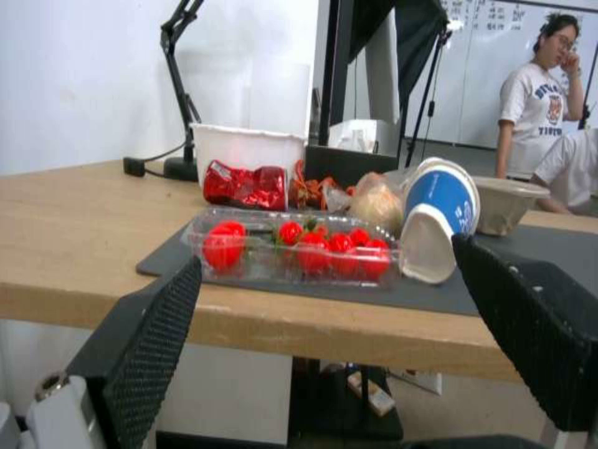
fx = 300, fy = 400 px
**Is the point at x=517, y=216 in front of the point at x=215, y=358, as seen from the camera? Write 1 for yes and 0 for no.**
1

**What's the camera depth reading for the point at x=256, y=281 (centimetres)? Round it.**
25 centimeters

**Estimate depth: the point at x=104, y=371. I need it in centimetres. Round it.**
6 centimeters

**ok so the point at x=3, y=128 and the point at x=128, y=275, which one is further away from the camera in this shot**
The point at x=3, y=128

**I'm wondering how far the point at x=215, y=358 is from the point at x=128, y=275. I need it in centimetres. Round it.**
78 centimeters

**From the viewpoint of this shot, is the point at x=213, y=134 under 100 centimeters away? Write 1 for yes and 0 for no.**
1

